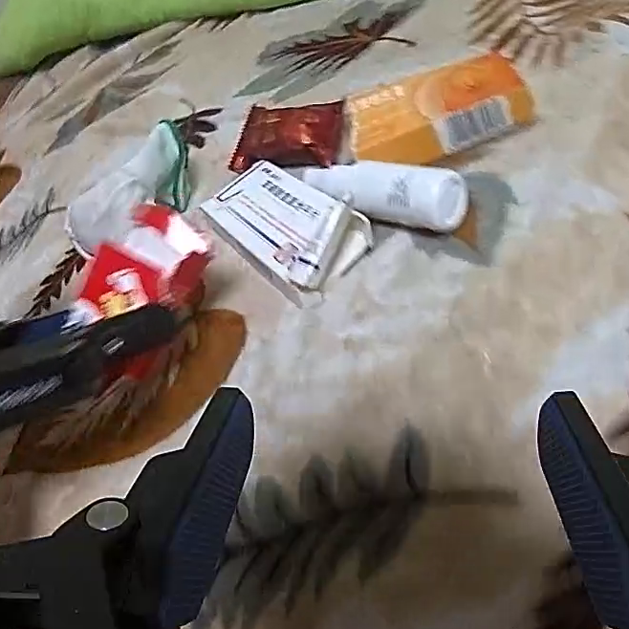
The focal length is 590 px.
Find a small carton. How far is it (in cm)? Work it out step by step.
Pixel: (417, 119)
Endpoints: (351, 143), (525, 84)
Span in the image = √((525 − 351)² + (143 − 84)²) = 184 px
True span ≈ 10.3 cm
Distance = focal length × true span ÷ span in the image = 590 × 10.3 ÷ 184 = 33.0 cm
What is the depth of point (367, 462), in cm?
21.7
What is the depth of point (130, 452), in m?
0.252
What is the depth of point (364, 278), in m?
0.285
